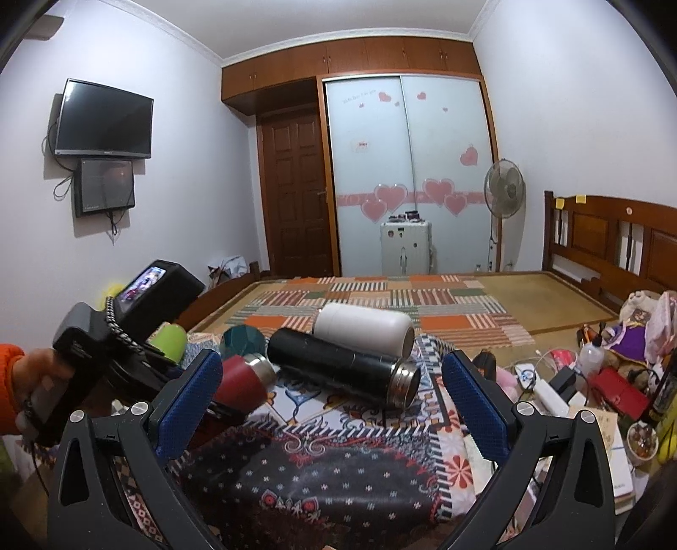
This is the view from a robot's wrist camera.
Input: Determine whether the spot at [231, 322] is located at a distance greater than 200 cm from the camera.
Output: No.
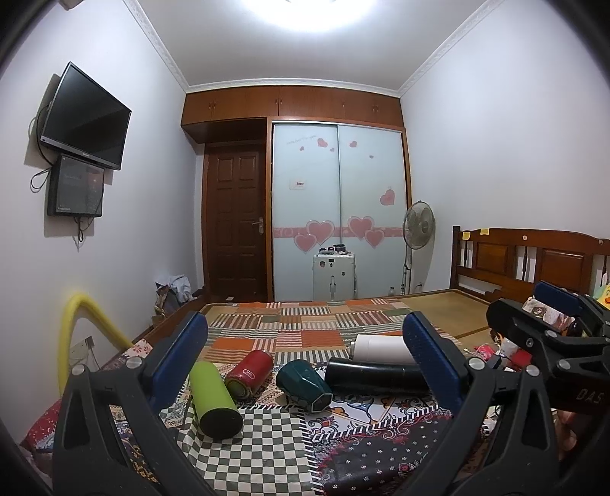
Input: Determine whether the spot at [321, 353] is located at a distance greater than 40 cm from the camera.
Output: Yes.
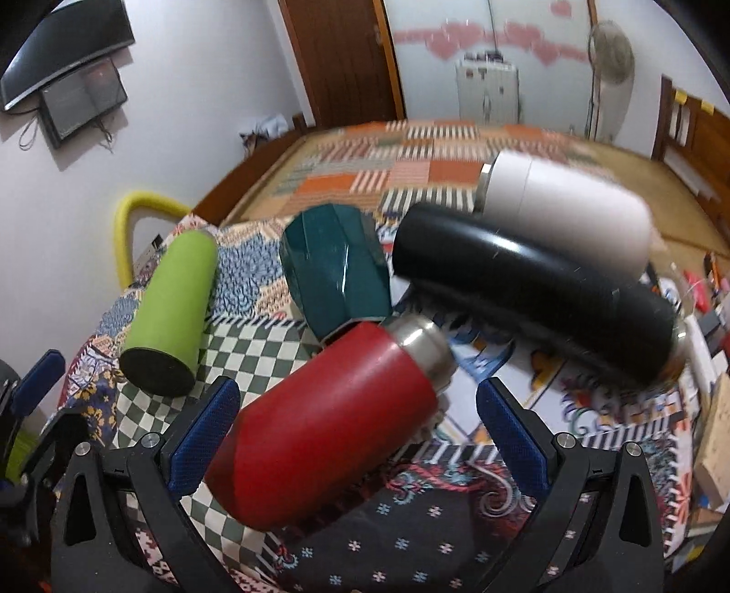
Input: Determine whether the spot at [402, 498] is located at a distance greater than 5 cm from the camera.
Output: Yes.
